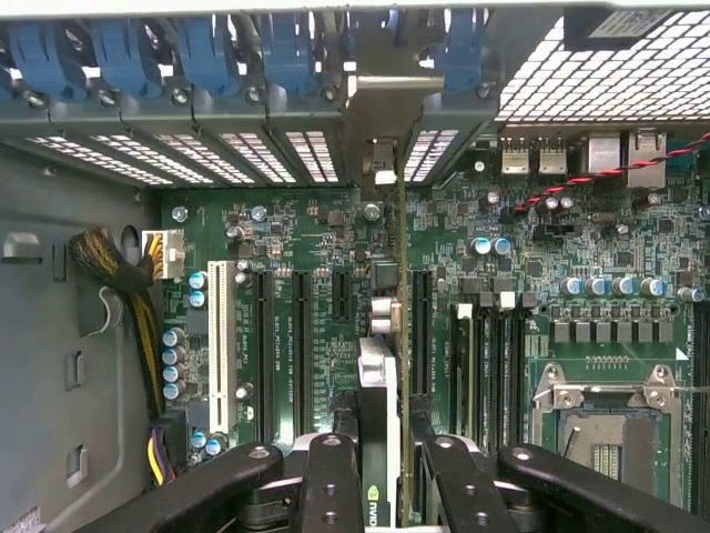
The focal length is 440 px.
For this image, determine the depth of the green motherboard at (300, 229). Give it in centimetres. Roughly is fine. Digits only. 23
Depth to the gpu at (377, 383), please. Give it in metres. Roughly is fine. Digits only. 0.13
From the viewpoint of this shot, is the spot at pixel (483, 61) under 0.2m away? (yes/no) yes
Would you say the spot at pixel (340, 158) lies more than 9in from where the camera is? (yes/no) no
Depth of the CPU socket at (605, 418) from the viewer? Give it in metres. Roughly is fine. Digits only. 0.22
